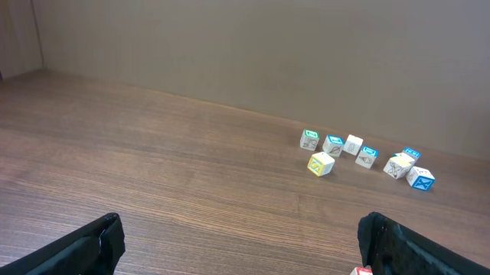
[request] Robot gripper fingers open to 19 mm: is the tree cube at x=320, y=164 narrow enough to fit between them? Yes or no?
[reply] No.
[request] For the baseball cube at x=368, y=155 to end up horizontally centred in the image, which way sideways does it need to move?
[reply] Left.
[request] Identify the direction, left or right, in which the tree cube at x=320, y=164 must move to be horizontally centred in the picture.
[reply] Left.
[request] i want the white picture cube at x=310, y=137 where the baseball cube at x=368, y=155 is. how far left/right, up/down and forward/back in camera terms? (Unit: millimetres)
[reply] 111 mm to the right, 34 mm down, 14 mm back.
